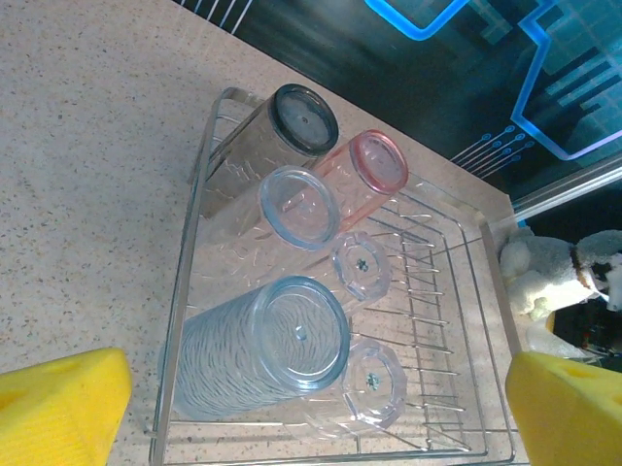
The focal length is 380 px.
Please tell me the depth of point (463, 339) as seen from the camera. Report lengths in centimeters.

Close to 57.3 cm.

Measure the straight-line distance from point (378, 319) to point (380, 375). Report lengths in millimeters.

Best guess: 189 mm.

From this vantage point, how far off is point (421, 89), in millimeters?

Somewhere near 635 mm.

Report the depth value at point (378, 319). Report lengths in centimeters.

Maybe 48.3 cm.

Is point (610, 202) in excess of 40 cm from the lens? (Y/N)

Y

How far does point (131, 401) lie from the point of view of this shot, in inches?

I'd estimate 11.4 in.

